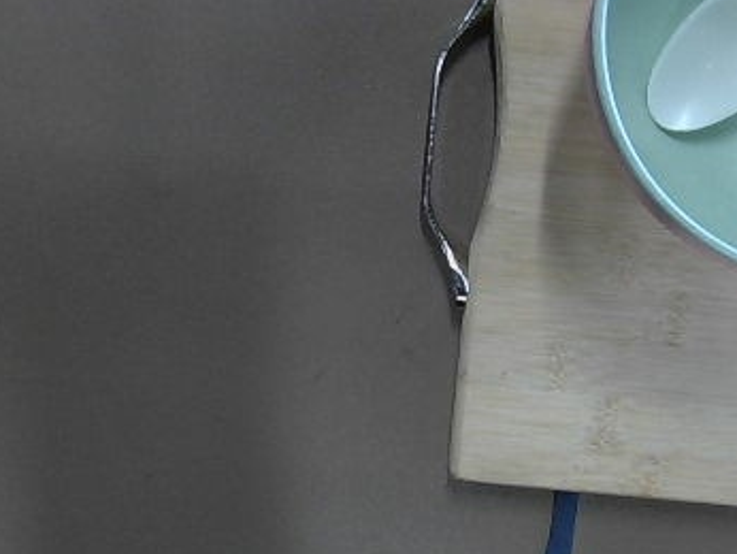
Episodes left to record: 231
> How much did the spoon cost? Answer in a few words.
Can't tell from the photo.
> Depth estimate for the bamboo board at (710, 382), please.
approx. 333 mm
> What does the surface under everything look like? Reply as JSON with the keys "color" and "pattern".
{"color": "dark grey-brown", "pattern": "plain"}
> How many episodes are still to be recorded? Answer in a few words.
231 episodes
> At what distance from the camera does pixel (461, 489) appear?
approx. 355 mm
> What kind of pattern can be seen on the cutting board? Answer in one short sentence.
It has a fine wood-like grain with some small darker streaky marks.
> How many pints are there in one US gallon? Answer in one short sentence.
There are 8 US pints in one US gallon.
